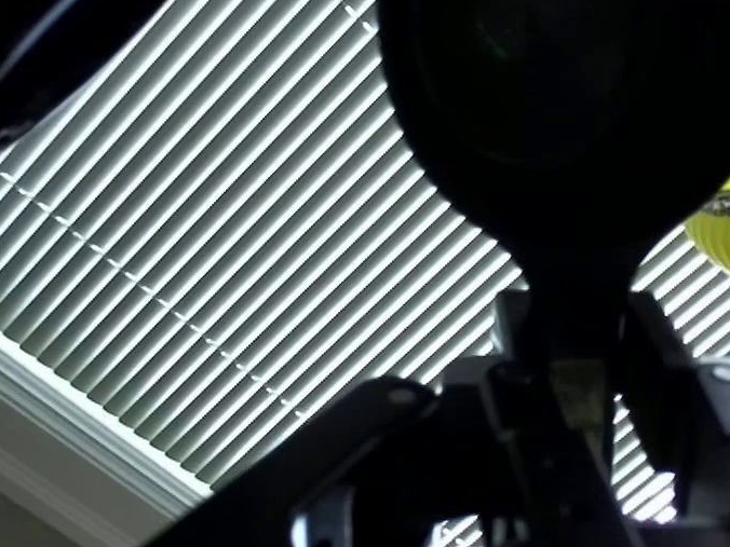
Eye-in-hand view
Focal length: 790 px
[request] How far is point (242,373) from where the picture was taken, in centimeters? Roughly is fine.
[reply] About 77 cm.
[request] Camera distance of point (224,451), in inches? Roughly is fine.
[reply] About 32 in.
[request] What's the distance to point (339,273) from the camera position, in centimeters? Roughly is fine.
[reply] About 73 cm.
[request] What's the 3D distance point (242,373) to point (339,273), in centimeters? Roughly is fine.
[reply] About 14 cm.
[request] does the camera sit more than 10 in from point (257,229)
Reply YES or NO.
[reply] YES.
